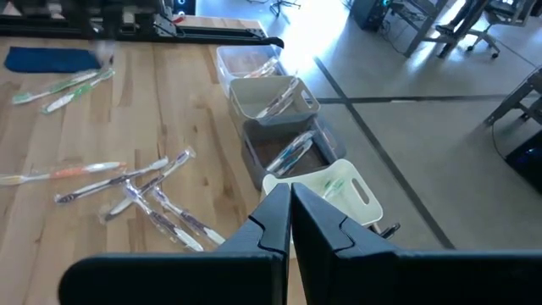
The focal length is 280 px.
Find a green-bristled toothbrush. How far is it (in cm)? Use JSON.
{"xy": [85, 88], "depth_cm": 62.9}
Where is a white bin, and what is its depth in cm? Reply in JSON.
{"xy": [362, 210], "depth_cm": 52.6}
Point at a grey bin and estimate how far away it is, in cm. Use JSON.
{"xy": [266, 138], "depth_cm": 63.5}
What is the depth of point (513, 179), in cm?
212.9
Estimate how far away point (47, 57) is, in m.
0.671
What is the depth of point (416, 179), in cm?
189.6
